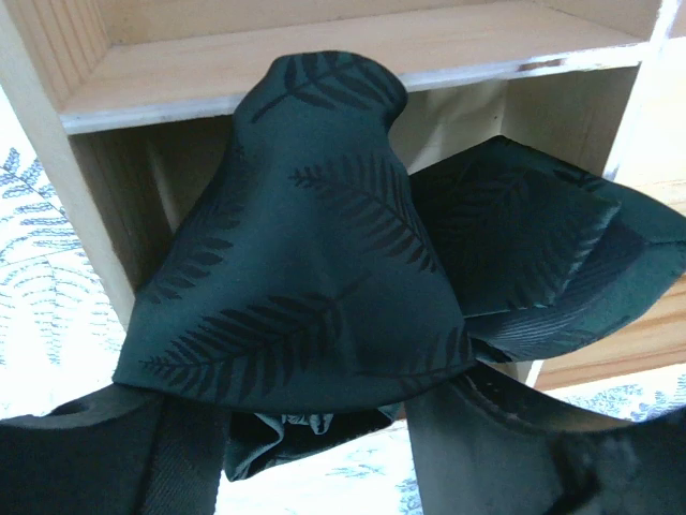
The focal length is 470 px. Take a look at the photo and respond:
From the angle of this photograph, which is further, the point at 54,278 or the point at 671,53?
the point at 54,278

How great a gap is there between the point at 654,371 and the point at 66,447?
18.1cm

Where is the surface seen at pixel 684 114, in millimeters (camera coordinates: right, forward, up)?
(110, 154, 46)

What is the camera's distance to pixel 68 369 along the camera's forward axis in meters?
0.173

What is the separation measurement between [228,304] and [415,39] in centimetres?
6.7

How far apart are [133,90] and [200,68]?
15 millimetres

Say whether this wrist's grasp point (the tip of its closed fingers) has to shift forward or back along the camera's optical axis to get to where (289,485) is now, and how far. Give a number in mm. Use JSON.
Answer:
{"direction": "forward", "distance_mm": 116}

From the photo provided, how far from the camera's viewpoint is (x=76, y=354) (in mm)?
169

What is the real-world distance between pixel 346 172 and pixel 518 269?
0.128 feet

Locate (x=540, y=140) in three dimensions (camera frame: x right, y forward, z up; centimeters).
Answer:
(5.1, 12.2, 3.0)

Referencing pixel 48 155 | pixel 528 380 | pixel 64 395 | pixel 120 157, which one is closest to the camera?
pixel 48 155

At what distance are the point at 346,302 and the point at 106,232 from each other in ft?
0.164

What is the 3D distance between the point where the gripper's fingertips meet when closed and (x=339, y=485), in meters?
0.173

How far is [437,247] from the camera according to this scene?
0.100 metres

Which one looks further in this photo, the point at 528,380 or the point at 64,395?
the point at 64,395

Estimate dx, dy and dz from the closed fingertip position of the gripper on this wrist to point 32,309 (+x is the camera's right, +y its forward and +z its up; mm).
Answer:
(-99, 4, 2)

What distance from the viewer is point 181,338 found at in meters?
0.081

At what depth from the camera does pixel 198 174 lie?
0.435 feet

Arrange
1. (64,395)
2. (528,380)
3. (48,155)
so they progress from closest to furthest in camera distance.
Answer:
1. (48,155)
2. (528,380)
3. (64,395)

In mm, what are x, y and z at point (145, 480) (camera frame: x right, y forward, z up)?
(-31, 69, -34)

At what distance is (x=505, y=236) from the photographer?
0.307 ft

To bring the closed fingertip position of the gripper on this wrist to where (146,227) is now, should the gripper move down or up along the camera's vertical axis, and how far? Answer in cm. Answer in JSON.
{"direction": "up", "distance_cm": 2.8}

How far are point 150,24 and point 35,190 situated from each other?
6.0 centimetres

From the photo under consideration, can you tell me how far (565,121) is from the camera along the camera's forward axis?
111 mm

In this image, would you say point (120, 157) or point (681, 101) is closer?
point (120, 157)

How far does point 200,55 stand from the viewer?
0.322ft

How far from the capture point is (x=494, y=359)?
0.355ft
